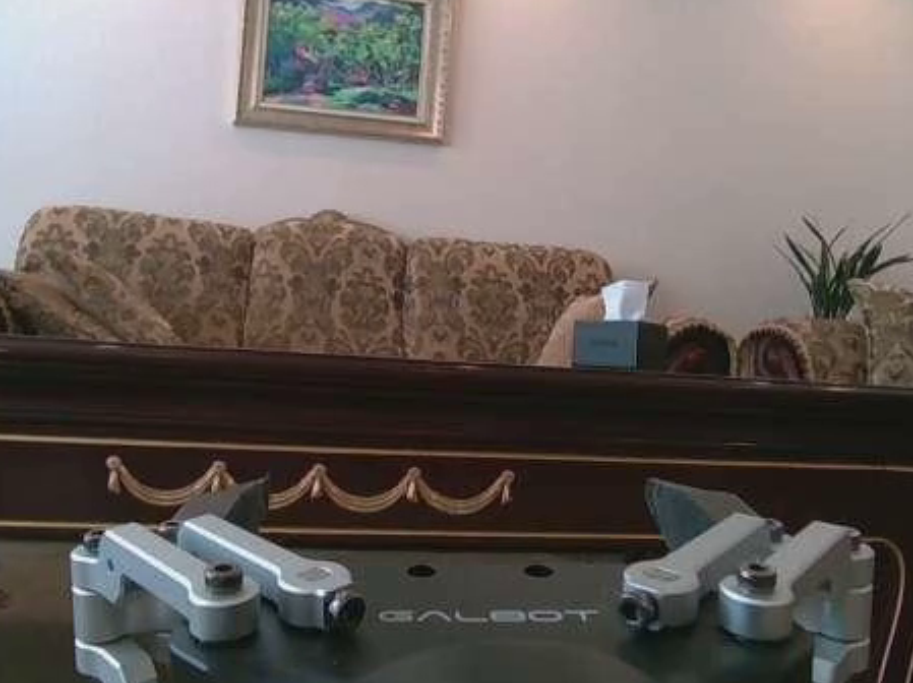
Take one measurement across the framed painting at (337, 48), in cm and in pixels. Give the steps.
Real span ≈ 78.4 cm
Opposite edges: (242, 41), (446, 58)
Apparent span = √((446 - 242)² + (58 - 41)²) = 205 px
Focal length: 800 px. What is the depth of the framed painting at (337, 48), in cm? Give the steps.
Depth = focal length · real span / apparent span = 800 · 78.4 / 205 = 306.0 cm
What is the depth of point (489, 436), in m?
0.915
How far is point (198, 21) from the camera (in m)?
2.987
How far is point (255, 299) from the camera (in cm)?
267.3
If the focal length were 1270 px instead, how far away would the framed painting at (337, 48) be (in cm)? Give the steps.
Depth = focal length · real span / apparent span = 1270 · 78.4 / 205 = 485.7 cm
